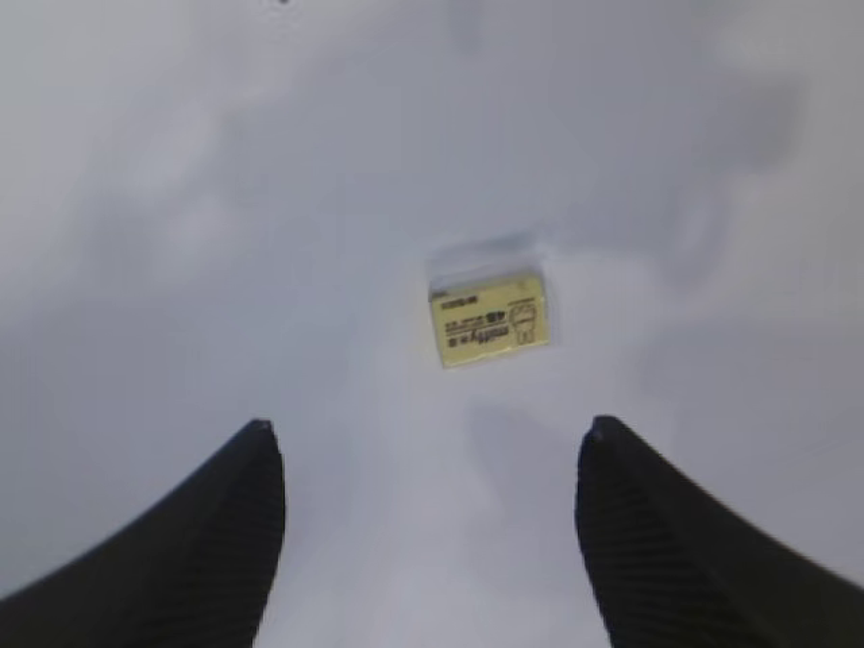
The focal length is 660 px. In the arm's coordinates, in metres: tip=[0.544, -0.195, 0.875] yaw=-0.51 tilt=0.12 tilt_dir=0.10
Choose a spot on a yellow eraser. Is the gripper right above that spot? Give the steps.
Yellow eraser: at (489, 319)
Where the gripper would land: (396, 291)
Offset right in the picture ≈ 0.025 m
Offset up in the picture ≈ -0.006 m
Picture right, in the arm's axes = (cos(yaw), sin(yaw)) = (cos(-0.51), sin(-0.51)) = (0.873, -0.488)
Picture up, in the arm's axes = (-sin(yaw), cos(yaw)) = (0.488, 0.873)
Move = offset right × picture right + offset up × picture up = 0.025 × (0.873, -0.488) + (-0.006) × (0.488, 0.873) = (0.019, -0.017) m
Target = tip + move = (0.544, -0.195) + (0.019, -0.017) = (0.563, -0.212) m
Distance to move = √(0.019² + (-0.017)²) = 0.025 m
Lined up (within 0.02 m)? 0.025 ≥ 0.02, so no
